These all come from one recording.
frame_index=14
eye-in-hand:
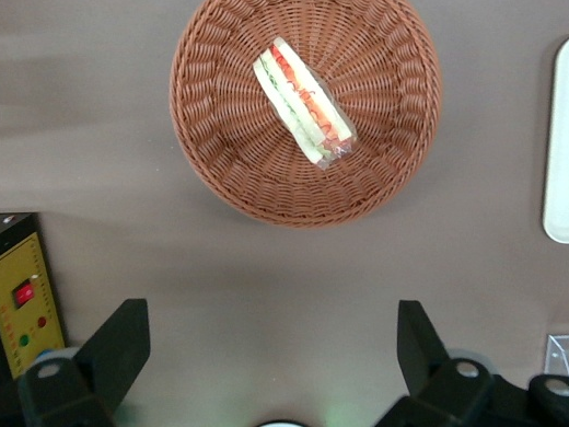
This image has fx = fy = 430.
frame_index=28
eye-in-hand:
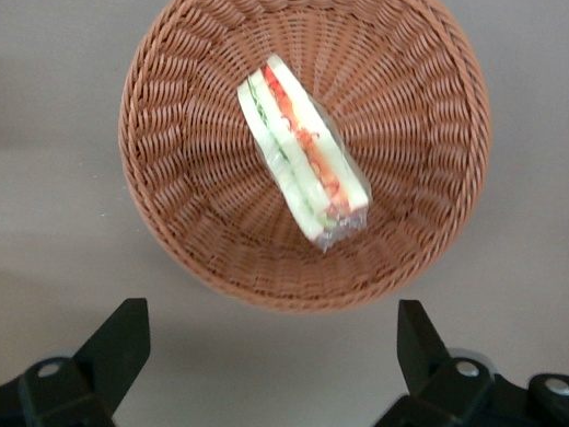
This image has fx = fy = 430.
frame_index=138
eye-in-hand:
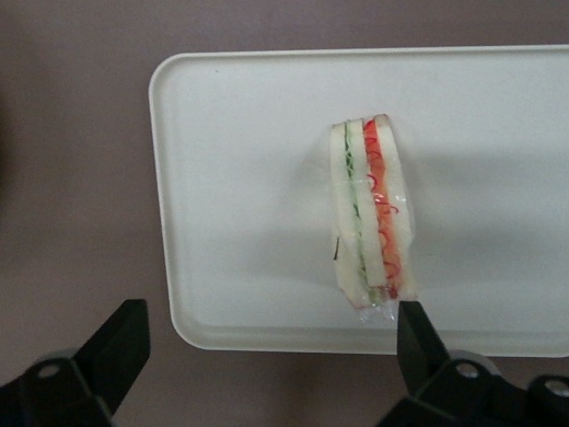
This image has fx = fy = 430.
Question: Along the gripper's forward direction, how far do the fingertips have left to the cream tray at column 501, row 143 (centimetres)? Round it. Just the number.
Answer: 19

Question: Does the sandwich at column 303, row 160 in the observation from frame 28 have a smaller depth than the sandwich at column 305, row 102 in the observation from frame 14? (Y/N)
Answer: Y

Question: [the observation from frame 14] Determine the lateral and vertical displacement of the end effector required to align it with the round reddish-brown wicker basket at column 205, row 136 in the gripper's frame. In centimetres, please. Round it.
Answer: 10 to the left and 4 up

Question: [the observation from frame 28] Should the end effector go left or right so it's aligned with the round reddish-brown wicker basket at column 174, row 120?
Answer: left

